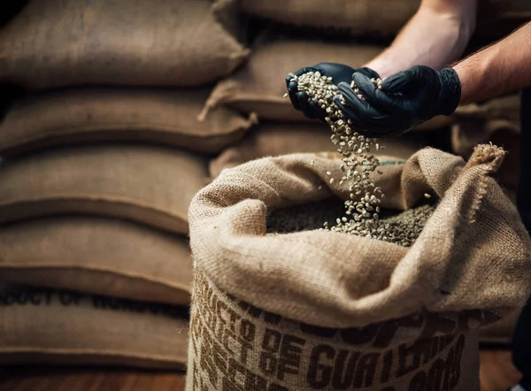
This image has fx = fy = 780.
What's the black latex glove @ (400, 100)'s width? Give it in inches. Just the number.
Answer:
3.6
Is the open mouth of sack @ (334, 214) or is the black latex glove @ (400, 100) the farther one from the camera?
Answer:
open mouth of sack
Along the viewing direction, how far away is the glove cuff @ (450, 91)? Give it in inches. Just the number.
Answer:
49.0
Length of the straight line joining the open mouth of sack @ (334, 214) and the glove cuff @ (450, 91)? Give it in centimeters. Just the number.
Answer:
31.5
